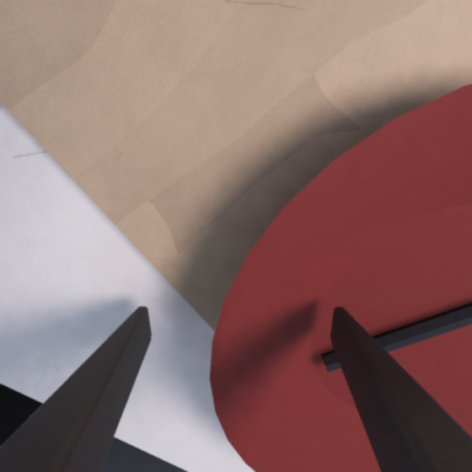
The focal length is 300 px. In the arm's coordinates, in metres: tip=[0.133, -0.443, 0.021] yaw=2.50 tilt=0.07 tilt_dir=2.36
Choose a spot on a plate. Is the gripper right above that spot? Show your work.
Plate: pixel (367, 263)
Spot straight below the gripper: (238, 307)
Error right in the image: about 0.049 m
Error up in the image: about 0.022 m
Image right, in the arm's axes = (cos(yaw), sin(yaw)) = (cos(2.50), sin(2.50)) = (-0.801, 0.598)
Image up, in the arm's axes = (-sin(yaw), cos(yaw)) = (-0.598, -0.801)
Move = error right * image right + error up * image up = 0.049 * (-0.801, 0.598) + 0.022 * (-0.598, -0.801) = (-0.052, 0.012) m
New position = tip + move = (0.133, -0.443) + (-0.052, 0.012) = (0.081, -0.431) m
Distance to move = sqrt((-0.052)^2 + 0.012^2) = 0.053 m
Lined up (within 0.02 m)? 0.053 >= 0.02, so no
